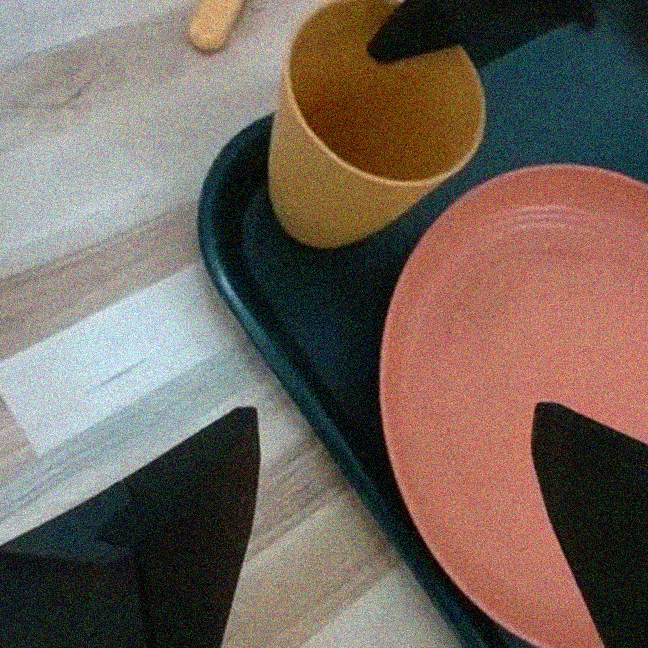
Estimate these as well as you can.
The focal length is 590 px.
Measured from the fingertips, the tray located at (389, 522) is 17 cm away.
